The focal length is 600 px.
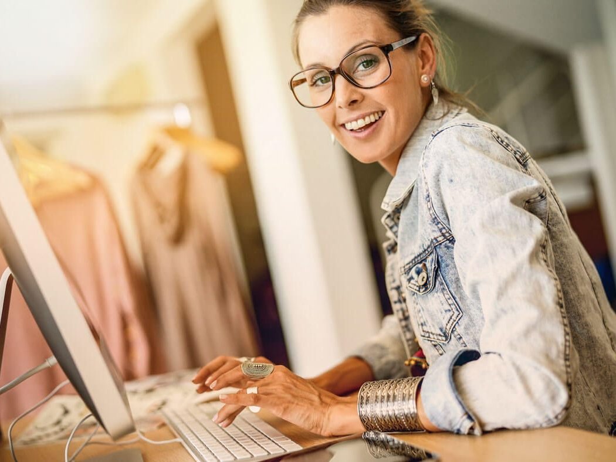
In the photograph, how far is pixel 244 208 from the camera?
7.66ft

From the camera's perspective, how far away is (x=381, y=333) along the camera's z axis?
3.58ft

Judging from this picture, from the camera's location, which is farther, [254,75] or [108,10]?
[108,10]

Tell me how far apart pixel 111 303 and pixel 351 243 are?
865 mm

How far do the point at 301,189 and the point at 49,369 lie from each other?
98cm

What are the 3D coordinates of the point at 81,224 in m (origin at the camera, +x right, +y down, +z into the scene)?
(-0.80, -0.02, 2.13)

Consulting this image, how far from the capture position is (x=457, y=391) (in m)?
0.65

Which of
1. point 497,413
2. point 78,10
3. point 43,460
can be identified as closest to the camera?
point 497,413

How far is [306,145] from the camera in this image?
6.48 ft

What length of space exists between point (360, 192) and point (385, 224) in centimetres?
185

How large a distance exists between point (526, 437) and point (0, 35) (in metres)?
2.55

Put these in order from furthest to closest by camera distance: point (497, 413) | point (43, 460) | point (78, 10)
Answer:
point (78, 10), point (43, 460), point (497, 413)

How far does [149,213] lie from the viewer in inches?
89.0

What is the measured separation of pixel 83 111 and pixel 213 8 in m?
0.67

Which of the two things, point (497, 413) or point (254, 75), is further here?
point (254, 75)

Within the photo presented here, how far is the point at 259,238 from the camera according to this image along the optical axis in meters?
2.32

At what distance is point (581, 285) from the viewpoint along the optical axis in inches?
30.2

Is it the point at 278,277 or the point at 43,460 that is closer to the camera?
the point at 43,460

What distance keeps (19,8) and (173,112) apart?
0.76 metres

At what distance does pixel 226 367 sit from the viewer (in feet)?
2.85

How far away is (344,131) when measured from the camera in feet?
2.96

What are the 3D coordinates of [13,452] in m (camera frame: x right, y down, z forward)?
(-0.42, 0.31, 0.85)

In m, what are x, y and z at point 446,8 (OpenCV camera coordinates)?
(0.66, -1.06, 2.88)
